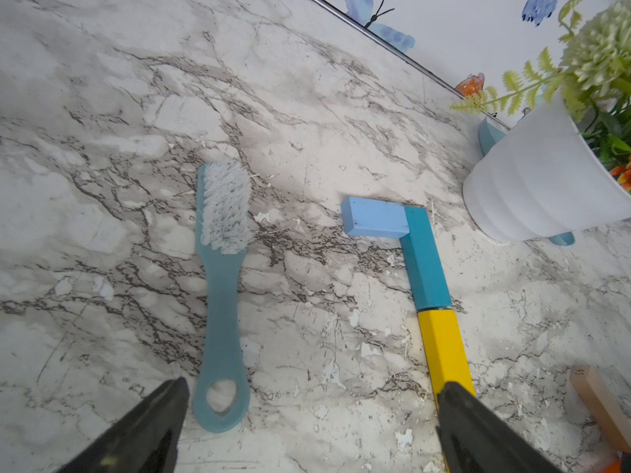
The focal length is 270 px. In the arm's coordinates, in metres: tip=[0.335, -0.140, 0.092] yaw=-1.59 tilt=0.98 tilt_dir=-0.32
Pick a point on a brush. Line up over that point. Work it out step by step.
Brush: at (222, 230)
Where the gripper would land: (253, 385)
Error right in the image ≈ -0.033 m
Error up in the image ≈ 0.085 m
Image right, in the arm's axes = (cos(yaw), sin(yaw)) = (cos(-1.59), sin(-1.59)) = (-0.019, -1.000)
Image up, in the arm's axes = (-sin(yaw), cos(yaw)) = (1.000, -0.019)
Move = error right * image right + error up * image up = -0.033 * (-0.019, -1.000) + 0.085 * (1.000, -0.019) = (0.086, 0.031) m
Target = tip + move = (0.335, -0.140) + (0.086, 0.031) = (0.421, -0.109) m
Length of the move = sqrt(0.086^2 + 0.031^2) = 0.091 m
Lined up before the move (within 0.02 m)? 0.091 >= 0.02, so no
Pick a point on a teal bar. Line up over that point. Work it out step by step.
Teal bar: at (430, 289)
Where the gripper would land: (253, 385)
Error right in the image ≈ 0.142 m
Error up in the image ≈ 0.068 m
Image right, in the arm's axes = (cos(yaw), sin(yaw)) = (cos(-1.59), sin(-1.59)) = (-0.019, -1.000)
Image up, in the arm's axes = (-sin(yaw), cos(yaw)) = (1.000, -0.019)
Move = error right * image right + error up * image up = 0.142 * (-0.019, -1.000) + 0.068 * (1.000, -0.019) = (0.065, -0.143) m
Target = tip + move = (0.335, -0.140) + (0.065, -0.143) = (0.400, -0.283) m
Length of the move = sqrt(0.065^2 + (-0.143)^2) = 0.157 m
Lined up before the move (within 0.02 m)? 0.157 >= 0.02, so no
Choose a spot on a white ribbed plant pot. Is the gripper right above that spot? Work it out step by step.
White ribbed plant pot: at (540, 188)
Where the gripper would land: (253, 385)
Error right in the image ≈ 0.227 m
Error up in the image ≈ 0.148 m
Image right, in the arm's axes = (cos(yaw), sin(yaw)) = (cos(-1.59), sin(-1.59)) = (-0.019, -1.000)
Image up, in the arm's axes = (-sin(yaw), cos(yaw)) = (1.000, -0.019)
Move = error right * image right + error up * image up = 0.227 * (-0.019, -1.000) + 0.148 * (1.000, -0.019) = (0.144, -0.230) m
Target = tip + move = (0.335, -0.140) + (0.144, -0.230) = (0.479, -0.370) m
Length of the move = sqrt(0.144^2 + (-0.230)^2) = 0.271 m
Lined up (within 0.02 m)? 0.271 >= 0.02, so no
